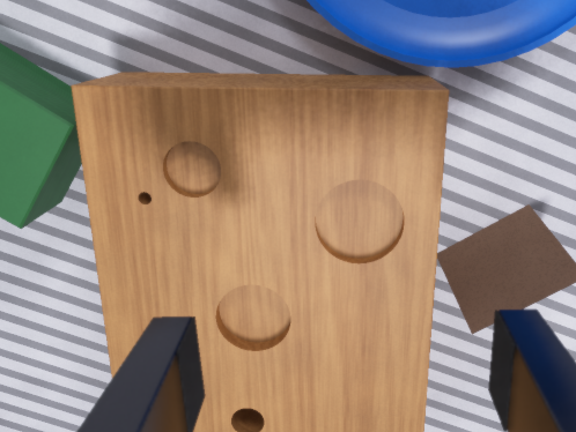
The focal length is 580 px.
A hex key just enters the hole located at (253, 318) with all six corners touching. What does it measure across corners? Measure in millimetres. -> 31
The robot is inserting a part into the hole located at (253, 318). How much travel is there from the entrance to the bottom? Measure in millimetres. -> 7
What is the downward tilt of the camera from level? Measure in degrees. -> 70
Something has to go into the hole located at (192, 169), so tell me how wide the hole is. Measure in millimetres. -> 22
